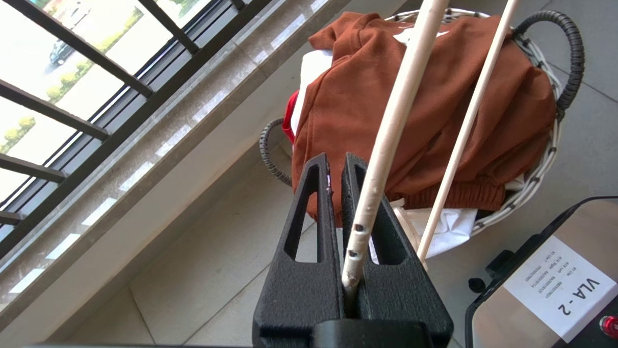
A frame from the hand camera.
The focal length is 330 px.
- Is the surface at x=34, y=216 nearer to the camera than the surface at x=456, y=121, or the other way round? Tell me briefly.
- Should be the surface at x=456, y=121.
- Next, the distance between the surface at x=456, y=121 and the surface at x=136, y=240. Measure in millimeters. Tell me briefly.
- Looks like 793 mm.
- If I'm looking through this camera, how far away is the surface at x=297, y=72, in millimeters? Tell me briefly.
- That's 776 mm.
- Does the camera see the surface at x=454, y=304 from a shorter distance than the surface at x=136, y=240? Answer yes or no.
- yes
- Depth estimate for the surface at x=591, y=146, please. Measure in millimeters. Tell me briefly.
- About 704 mm from the camera.
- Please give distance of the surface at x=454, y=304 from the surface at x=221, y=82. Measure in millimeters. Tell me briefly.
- They're about 671 mm apart.
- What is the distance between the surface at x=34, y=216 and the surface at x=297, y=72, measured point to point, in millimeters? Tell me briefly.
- About 636 mm apart.
